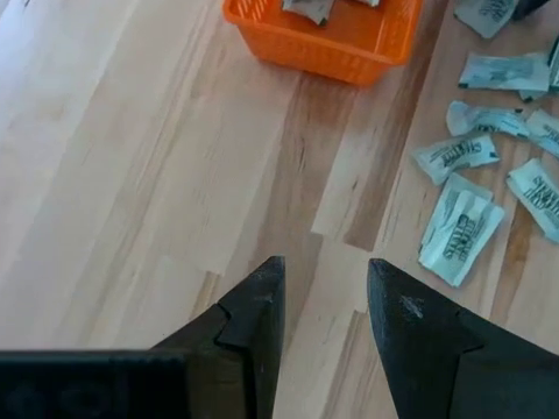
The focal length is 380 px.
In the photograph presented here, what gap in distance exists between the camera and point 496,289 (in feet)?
0.796

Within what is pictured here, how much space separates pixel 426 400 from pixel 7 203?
28.4 centimetres

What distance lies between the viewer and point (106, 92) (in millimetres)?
272

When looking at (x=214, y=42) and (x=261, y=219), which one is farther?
(x=214, y=42)

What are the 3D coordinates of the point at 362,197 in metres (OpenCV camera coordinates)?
(0.057, -0.008, 0.256)

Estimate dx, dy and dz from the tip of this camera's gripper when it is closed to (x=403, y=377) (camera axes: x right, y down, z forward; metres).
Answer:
(0.011, 0.016, -0.029)

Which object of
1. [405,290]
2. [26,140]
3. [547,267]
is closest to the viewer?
[405,290]

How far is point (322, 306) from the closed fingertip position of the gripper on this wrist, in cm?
14.1

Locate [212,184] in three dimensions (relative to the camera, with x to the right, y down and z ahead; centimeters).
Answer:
(-4.5, -1.7, 25.9)

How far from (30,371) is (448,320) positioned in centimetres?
6.4

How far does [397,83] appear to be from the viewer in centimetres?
27.1

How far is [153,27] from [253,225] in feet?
0.541

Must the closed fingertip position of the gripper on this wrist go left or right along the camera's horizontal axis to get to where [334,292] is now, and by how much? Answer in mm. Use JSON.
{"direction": "right", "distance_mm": 21}

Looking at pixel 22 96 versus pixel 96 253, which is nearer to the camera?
pixel 96 253

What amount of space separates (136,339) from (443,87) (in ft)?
0.891

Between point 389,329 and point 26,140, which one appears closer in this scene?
point 389,329

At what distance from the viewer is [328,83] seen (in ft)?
0.891

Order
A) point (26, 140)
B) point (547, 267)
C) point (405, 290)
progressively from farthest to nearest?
point (26, 140) > point (547, 267) > point (405, 290)

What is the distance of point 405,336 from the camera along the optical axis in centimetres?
7.8

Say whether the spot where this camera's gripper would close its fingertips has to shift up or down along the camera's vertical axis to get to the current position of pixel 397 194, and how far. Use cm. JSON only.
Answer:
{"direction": "up", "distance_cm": 3.0}

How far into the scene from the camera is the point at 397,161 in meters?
0.260

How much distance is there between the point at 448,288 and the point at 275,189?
5.25 inches

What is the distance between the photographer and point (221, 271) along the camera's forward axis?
0.814 feet

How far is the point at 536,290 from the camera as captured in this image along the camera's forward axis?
242 mm

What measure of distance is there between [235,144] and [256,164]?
2.0 cm

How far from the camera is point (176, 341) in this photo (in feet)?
0.206

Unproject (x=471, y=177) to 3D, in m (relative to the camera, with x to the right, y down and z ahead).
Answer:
(0.134, -0.022, 0.257)
